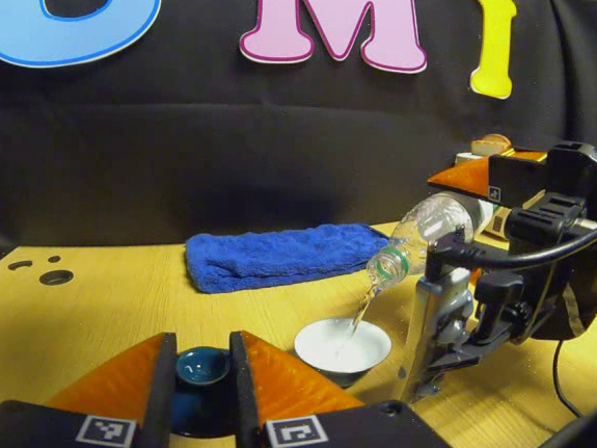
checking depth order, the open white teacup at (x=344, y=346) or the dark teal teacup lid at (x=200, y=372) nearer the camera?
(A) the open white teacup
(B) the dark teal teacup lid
(B) the dark teal teacup lid
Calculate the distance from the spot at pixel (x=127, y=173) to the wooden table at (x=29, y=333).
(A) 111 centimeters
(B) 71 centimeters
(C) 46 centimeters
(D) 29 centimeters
(D) 29 centimeters
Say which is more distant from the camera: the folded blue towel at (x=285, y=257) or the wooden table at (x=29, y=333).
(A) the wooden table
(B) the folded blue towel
(B) the folded blue towel
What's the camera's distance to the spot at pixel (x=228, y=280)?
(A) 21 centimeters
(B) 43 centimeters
(B) 43 centimeters
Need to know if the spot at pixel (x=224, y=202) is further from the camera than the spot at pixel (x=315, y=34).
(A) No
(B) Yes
(B) Yes
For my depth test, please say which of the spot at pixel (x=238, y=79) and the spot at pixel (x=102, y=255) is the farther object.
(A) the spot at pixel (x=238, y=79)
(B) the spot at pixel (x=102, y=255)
(B) the spot at pixel (x=102, y=255)
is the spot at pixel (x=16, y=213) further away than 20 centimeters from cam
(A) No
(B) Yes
(B) Yes
